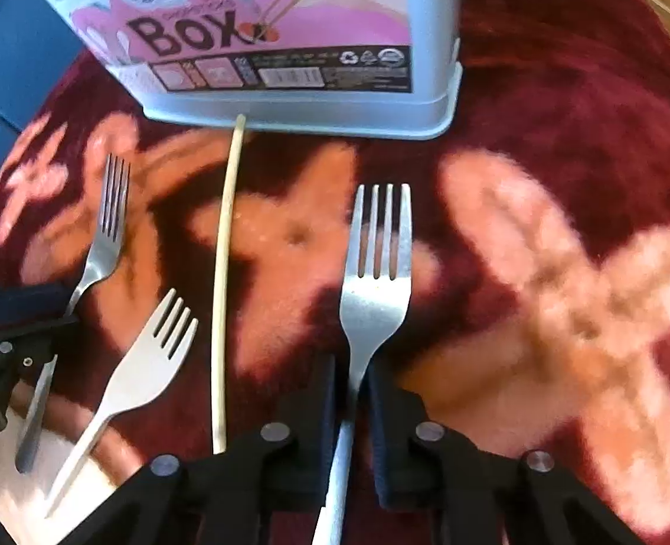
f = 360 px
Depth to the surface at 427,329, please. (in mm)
121 mm or so.
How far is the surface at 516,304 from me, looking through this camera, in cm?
Its depth is about 11.9 cm.
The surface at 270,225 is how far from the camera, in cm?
About 14.6 cm.
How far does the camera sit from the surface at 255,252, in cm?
14.3 cm from the camera.
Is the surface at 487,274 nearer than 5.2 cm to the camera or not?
No.
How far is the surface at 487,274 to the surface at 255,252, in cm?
About 9.0 cm.
